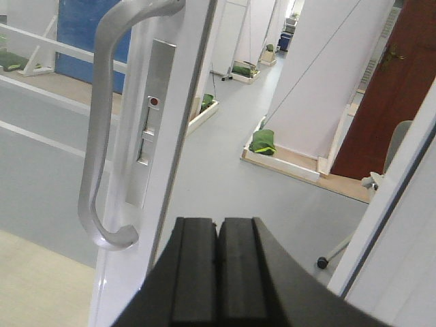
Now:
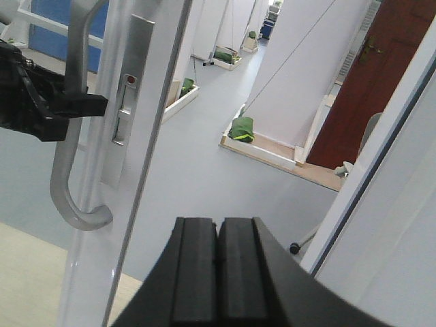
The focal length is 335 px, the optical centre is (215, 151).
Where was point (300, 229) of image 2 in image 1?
[328, 243]
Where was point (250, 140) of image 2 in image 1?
[271, 153]
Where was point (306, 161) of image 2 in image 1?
[331, 172]
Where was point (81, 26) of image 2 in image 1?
[106, 53]
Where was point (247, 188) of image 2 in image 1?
[271, 201]
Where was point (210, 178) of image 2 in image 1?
[233, 193]
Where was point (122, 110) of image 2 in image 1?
[146, 131]
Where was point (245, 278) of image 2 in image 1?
on the gripper
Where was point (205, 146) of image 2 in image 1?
[226, 160]
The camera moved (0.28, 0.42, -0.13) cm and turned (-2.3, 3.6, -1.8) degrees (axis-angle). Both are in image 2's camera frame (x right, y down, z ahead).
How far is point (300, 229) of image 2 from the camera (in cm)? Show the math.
Same point in image 1: (328, 243)
Lens distortion: small
Corrected for the turn = (328, 243) rotated by (2.3, -3.6, 1.8) degrees = (301, 230)
Shift in x = 301 - 300 = 1 px, too small to triangulate
Depth by eye ≈ 198.9 cm
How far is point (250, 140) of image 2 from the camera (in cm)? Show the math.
Same point in image 1: (271, 153)
Lens distortion: small
Corrected for the turn = (271, 153) rotated by (2.3, -3.6, 1.8) degrees = (250, 141)
Shift in y = 141 - 140 = 1 px, too small to triangulate
Depth by eye ≈ 273.8 cm
